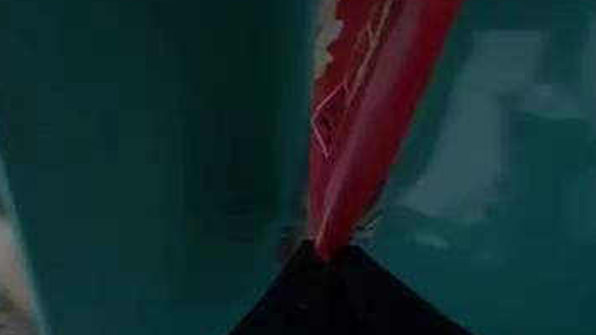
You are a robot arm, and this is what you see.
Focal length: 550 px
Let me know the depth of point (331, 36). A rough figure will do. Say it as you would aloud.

Ten centimetres.

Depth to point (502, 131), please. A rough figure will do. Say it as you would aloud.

Eighteen centimetres.

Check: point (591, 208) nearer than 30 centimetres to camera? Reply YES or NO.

YES.

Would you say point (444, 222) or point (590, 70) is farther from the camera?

Point (444, 222).

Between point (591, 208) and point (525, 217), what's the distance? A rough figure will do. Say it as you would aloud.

Two centimetres.

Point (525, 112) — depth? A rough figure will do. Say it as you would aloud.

Seventeen centimetres.

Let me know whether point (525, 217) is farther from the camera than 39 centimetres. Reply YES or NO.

NO.

